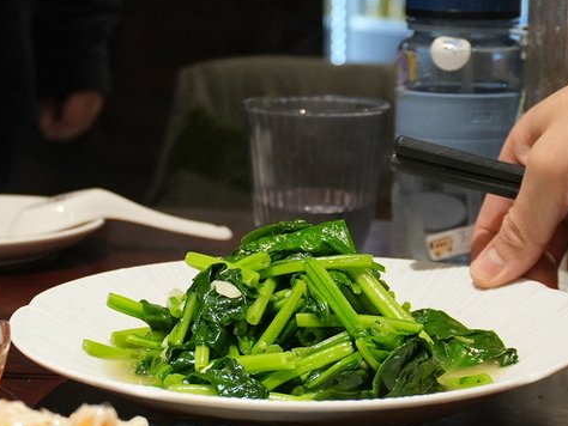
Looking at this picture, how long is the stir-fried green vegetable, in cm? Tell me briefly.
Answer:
17.8 cm or so.
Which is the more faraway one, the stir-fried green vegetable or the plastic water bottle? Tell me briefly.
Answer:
The plastic water bottle, by depth.
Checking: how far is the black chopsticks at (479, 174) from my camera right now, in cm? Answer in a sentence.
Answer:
The black chopsticks at (479, 174) sit about 90.4 cm away.
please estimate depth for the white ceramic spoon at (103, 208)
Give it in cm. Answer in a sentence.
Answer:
The camera is 111.9 cm from the white ceramic spoon at (103, 208).
